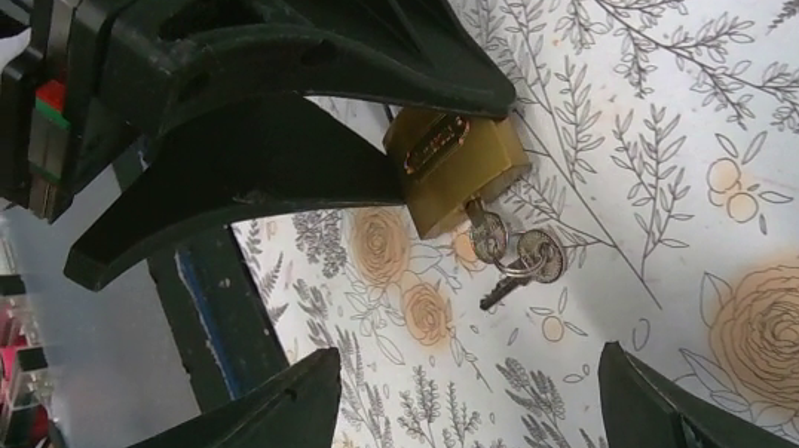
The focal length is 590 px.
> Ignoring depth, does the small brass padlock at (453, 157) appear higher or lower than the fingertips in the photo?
higher
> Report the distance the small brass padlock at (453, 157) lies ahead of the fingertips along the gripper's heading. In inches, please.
3.3 inches
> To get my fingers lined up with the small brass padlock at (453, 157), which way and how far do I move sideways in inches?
0.3 inches to the left
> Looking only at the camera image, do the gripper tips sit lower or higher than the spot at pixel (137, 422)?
higher
